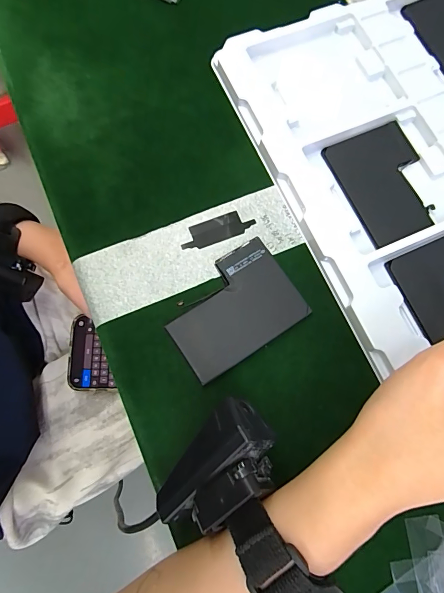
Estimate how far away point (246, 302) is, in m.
0.24
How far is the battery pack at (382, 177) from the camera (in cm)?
27.2
